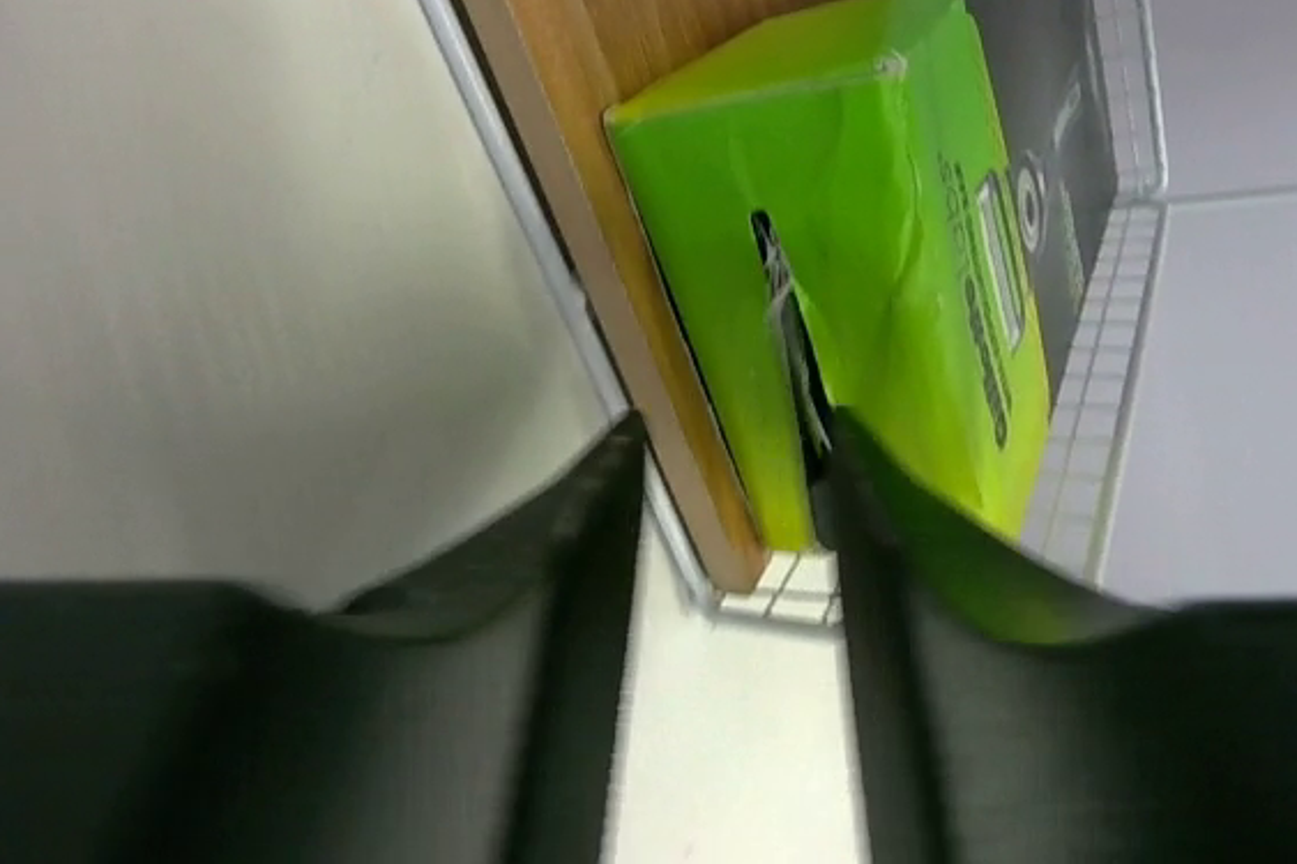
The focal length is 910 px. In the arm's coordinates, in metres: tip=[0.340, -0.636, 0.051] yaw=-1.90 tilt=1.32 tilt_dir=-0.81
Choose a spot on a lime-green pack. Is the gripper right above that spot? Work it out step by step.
Lime-green pack: pixel (814, 171)
Going straight down, the gripper lands at: (573, 430)
Offset right in the picture ≈ -0.005 m (as if seen from straight overhead; perspective puts the point's pixel right of the landing spot)
Offset up in the picture ≈ 0.039 m
Picture right, in the arm's axes = (cos(yaw), sin(yaw)) = (cos(-1.90), sin(-1.90)) = (-0.323, -0.946)
Picture up, in the arm's axes = (-sin(yaw), cos(yaw)) = (0.946, -0.323)
Move = offset right * picture right + offset up * picture up = -0.005 * (-0.323, -0.946) + 0.039 * (0.946, -0.323) = (0.039, -0.008) m
New position = tip + move = (0.340, -0.636) + (0.039, -0.008) = (0.379, -0.644) m
Length of the move = sqrt(0.039^2 + (-0.008)^2) = 0.040 m
Lined up (within 0.02 m)? 0.040 >= 0.02, so no
